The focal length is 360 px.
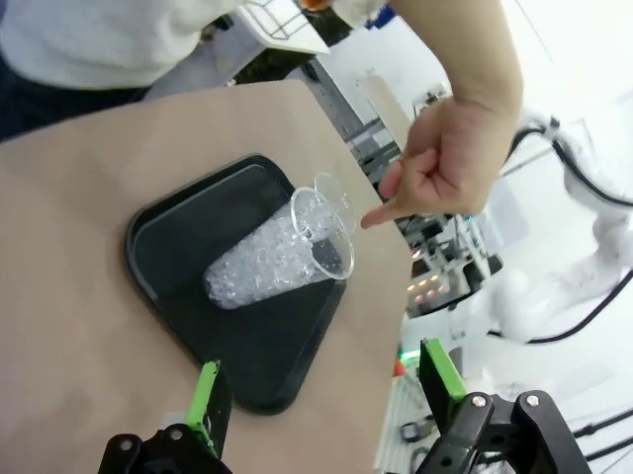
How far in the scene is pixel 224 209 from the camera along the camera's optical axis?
445 millimetres

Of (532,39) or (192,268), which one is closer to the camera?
(192,268)

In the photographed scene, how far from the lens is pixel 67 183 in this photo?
0.890ft

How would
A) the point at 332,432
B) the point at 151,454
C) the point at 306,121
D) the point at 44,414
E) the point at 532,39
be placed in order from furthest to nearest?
1. the point at 532,39
2. the point at 306,121
3. the point at 332,432
4. the point at 44,414
5. the point at 151,454

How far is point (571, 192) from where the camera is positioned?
669 millimetres

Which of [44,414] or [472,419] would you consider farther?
[44,414]

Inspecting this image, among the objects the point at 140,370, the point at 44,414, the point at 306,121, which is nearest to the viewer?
the point at 44,414

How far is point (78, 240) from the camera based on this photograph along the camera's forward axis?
267mm

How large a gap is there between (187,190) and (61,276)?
181 millimetres

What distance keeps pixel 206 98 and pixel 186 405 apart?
43.5cm

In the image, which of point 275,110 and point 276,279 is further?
point 275,110

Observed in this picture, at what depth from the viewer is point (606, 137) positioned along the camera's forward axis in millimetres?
3141

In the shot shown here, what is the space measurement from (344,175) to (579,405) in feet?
9.832

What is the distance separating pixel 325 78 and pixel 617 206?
12.468 feet

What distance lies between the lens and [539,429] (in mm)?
76

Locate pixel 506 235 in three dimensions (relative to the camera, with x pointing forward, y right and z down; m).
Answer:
(2.257, 1.269, -0.140)

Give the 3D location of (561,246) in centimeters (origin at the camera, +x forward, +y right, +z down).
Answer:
(377.4, 295.2, -11.6)

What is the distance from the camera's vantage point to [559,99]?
10.336ft

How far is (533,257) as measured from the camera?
3.980 meters

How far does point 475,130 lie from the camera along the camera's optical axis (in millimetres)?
205

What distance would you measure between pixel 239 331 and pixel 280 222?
155 mm

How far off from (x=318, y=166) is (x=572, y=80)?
13.152 ft

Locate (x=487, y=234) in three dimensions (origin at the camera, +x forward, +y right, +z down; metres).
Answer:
(2.402, 1.181, -0.154)
